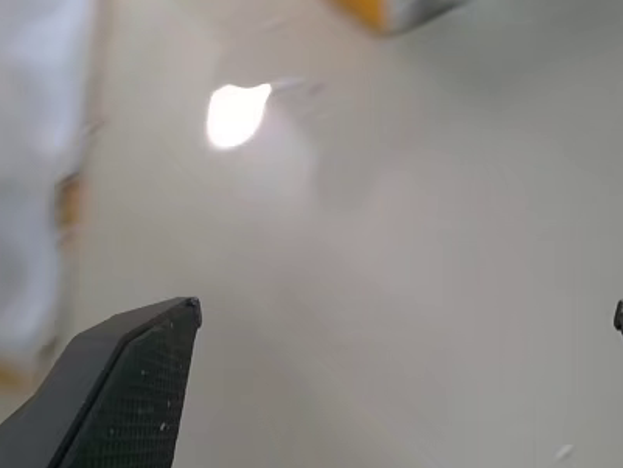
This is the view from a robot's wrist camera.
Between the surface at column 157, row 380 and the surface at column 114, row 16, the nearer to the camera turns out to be the surface at column 157, row 380.
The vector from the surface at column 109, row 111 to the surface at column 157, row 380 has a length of 0.287 m.
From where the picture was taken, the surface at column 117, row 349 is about 0.077 m away.
